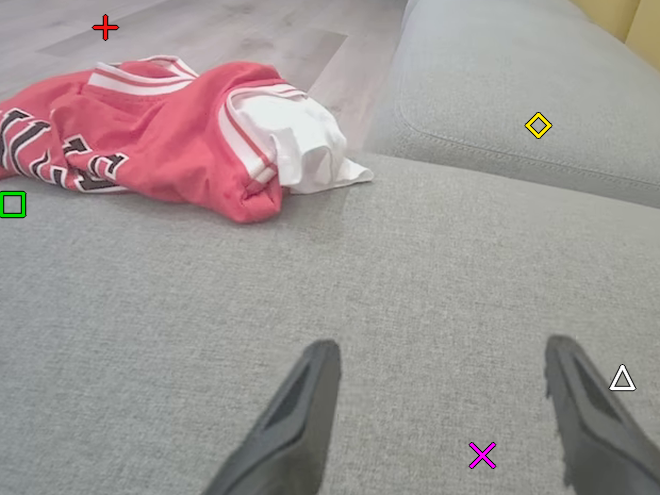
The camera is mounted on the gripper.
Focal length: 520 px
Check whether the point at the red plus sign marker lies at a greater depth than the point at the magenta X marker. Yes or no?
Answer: Yes.
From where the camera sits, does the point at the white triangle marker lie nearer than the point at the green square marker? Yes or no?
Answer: Yes.
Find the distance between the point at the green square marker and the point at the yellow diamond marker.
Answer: 518 millimeters.
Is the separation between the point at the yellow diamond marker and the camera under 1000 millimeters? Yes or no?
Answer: Yes.
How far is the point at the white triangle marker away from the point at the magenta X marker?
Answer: 87 millimeters.
